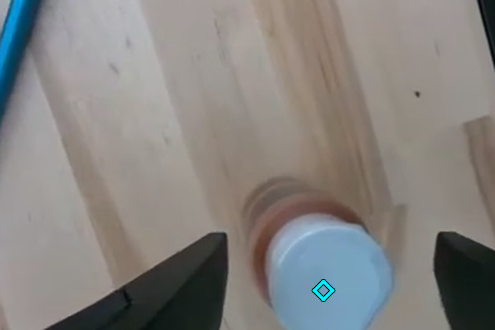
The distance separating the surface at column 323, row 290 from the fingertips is 1.6 cm.
